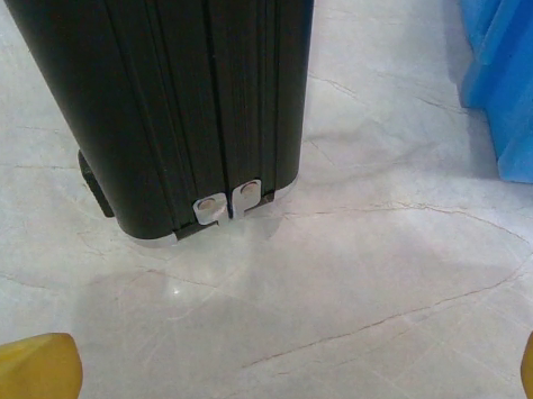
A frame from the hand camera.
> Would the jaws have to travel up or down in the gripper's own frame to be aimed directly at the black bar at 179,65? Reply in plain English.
In the gripper's frame, pointing straight at the black bar at 179,65 requires the gripper to move up.
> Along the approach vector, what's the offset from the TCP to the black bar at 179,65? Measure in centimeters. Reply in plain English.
The remaining forward travel before the fingers are even with the black bar at 179,65 is 3.0cm.
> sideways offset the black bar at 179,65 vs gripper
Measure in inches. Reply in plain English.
Laterally, the black bar at 179,65 lies away from the gripper tips by 1.0in to the left.
